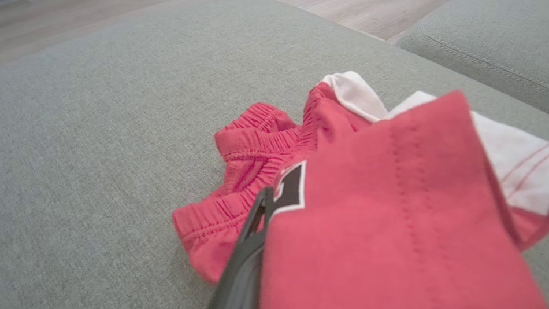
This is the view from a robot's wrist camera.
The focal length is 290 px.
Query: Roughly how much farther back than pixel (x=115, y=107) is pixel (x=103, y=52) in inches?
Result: About 2.8 inches.
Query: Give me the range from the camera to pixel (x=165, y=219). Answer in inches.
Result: About 6.5 inches.
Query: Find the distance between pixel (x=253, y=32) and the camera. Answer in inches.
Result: About 13.4 inches.
